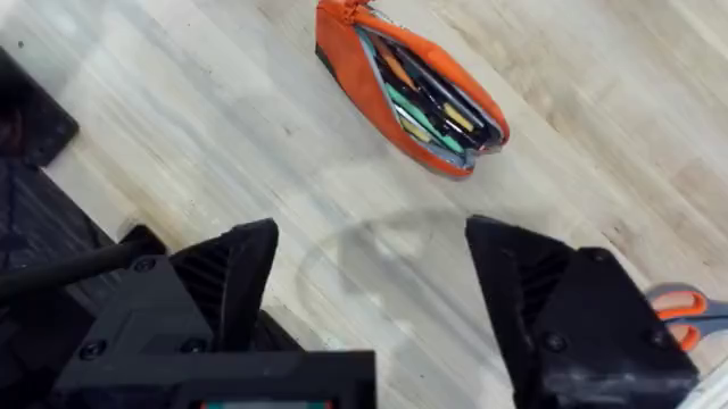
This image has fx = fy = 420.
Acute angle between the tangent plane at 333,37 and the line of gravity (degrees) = 25
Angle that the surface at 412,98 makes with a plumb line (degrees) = 29
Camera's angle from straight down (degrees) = 5
